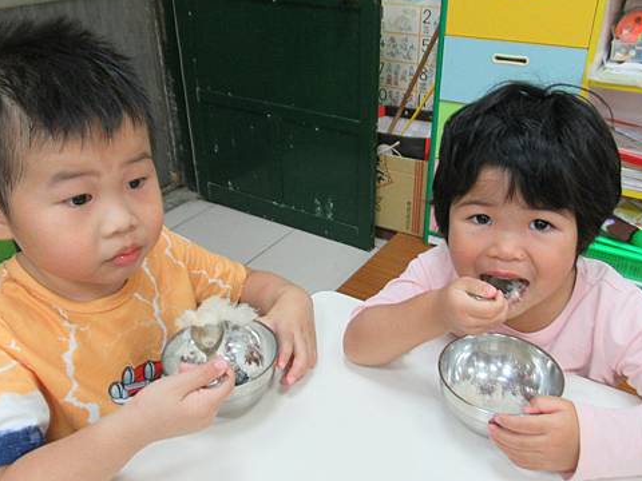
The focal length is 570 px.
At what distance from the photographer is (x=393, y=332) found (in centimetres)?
75

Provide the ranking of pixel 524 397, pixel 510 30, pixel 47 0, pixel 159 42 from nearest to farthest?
1. pixel 524 397
2. pixel 510 30
3. pixel 47 0
4. pixel 159 42

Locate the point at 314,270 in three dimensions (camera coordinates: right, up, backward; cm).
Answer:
(-2, -12, -235)

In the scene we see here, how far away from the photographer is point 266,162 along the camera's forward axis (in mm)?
2627

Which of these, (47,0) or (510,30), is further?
(47,0)

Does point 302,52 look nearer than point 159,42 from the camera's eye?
Yes

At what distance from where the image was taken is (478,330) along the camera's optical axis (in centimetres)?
74

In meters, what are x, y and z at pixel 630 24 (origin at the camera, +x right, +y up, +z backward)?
(1.03, 0.72, -1.91)

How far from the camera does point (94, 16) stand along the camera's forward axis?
247 centimetres

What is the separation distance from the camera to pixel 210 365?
0.63 meters

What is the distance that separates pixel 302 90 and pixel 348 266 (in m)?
0.75

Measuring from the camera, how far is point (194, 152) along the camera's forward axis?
2.94m

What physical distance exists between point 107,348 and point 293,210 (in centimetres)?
183

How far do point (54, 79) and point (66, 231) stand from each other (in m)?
0.18

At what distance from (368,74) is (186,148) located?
4.06 ft

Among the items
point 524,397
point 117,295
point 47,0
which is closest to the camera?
point 524,397

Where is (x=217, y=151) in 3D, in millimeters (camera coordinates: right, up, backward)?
(-503, 431, -2806)

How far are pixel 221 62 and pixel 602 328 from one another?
7.04ft

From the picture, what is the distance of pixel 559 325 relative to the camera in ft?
2.82

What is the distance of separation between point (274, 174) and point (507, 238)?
195cm

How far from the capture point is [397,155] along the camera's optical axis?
2.40 meters

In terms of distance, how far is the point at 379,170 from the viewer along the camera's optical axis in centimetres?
245

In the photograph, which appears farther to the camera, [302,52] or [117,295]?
[302,52]
